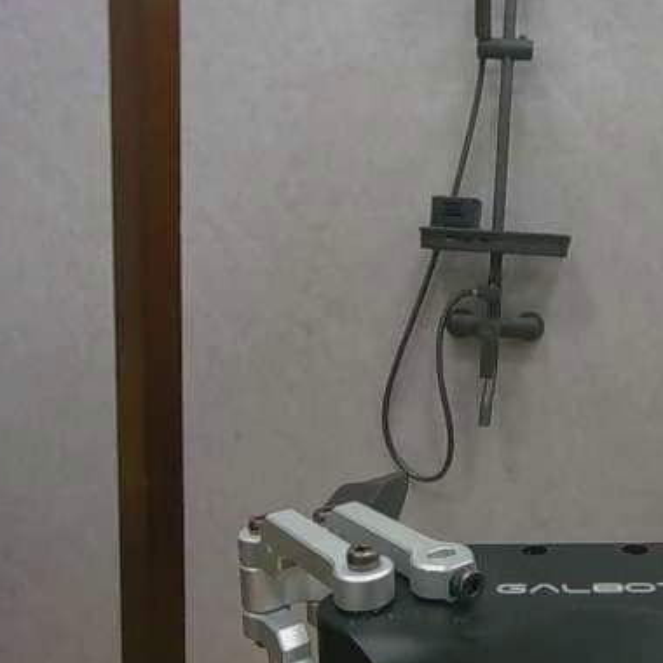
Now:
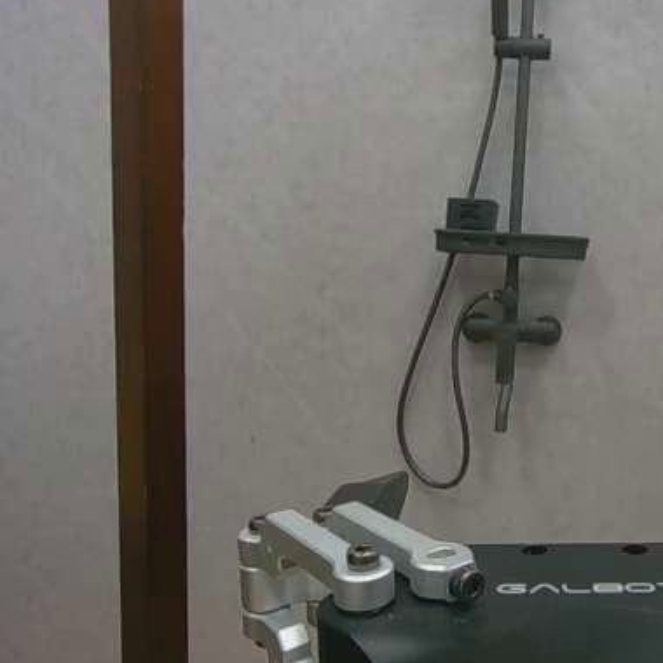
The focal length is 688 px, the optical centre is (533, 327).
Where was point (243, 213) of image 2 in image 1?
[228, 211]
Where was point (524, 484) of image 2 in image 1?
[507, 477]
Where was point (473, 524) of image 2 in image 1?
[457, 517]
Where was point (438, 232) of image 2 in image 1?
[423, 230]
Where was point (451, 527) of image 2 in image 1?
[435, 520]
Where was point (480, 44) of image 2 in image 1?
[464, 45]
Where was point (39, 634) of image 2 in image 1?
[22, 631]
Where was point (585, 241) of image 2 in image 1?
[566, 239]
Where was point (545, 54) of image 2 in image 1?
[527, 55]
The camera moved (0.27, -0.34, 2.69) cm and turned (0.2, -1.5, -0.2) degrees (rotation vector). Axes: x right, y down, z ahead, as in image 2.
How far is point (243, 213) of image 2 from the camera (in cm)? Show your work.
Same point in image 1: (228, 211)
Lens distortion: small
With the camera's turn undone = (228, 211) rotated by (-0.2, 1.5, 0.2) degrees = (250, 214)
Shift in x = 250 − 243 = 7 px, too small to triangulate
Depth ≈ 137.8 cm
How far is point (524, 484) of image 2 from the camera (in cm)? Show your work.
Same point in image 1: (507, 477)
Lens distortion: small
With the camera's turn undone = (507, 477) rotated by (-0.2, 1.5, 0.2) degrees = (524, 479)
Shift in y = 479 − 484 = -5 px, too small to triangulate
Depth ≈ 139.3 cm
